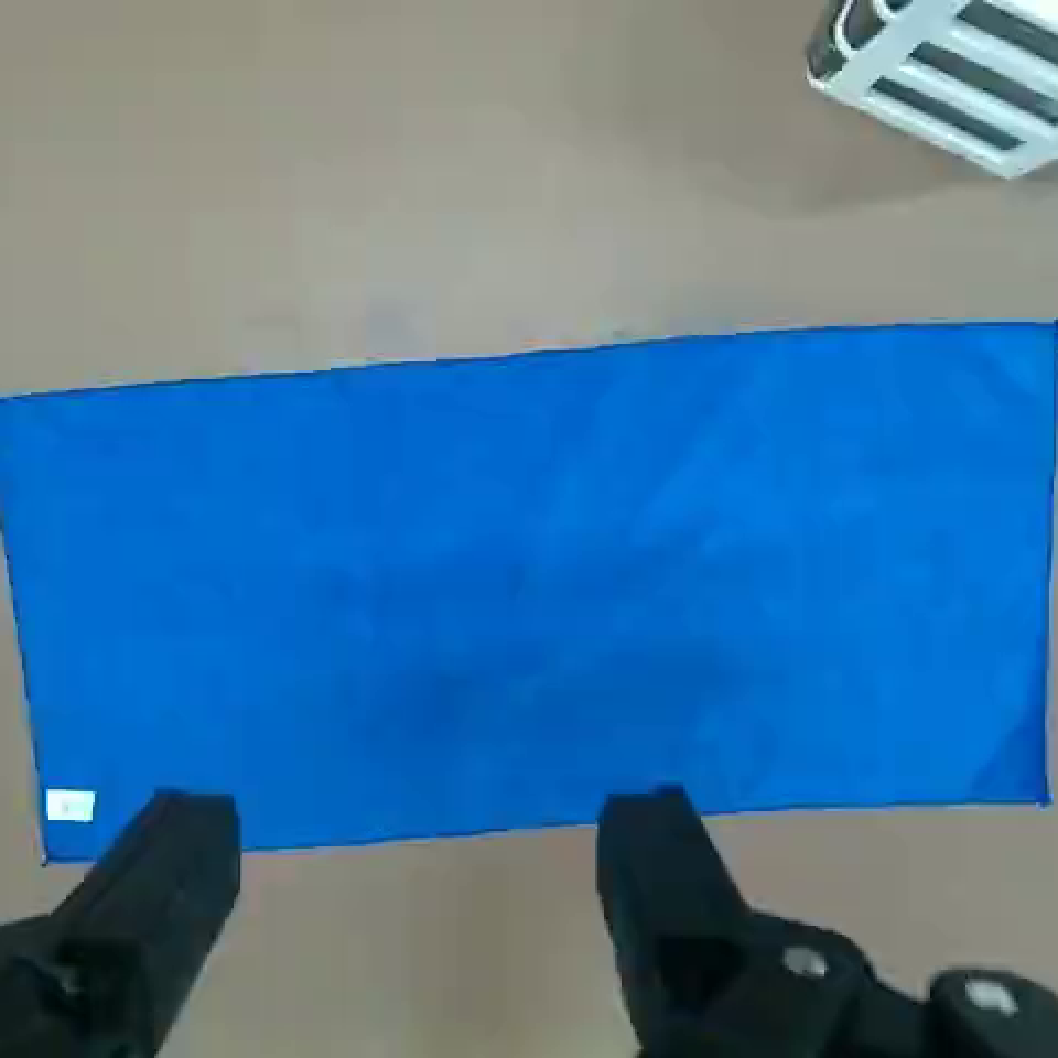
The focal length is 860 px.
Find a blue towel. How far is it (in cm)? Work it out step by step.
Pixel: (459, 596)
Opposite edges: (18, 621), (1049, 558)
Size in pixels = √((1049 - 18)² + (621 - 558)²) = 1033 px
Real size ≈ 73.4 cm
Depth = focal length · real size / size in pixels = 860 · 73.4 / 1033 = 61.1 cm
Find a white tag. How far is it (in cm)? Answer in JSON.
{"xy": [67, 805], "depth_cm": 63.0}
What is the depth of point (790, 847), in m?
0.63
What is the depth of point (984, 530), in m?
0.59
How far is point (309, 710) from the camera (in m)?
0.61
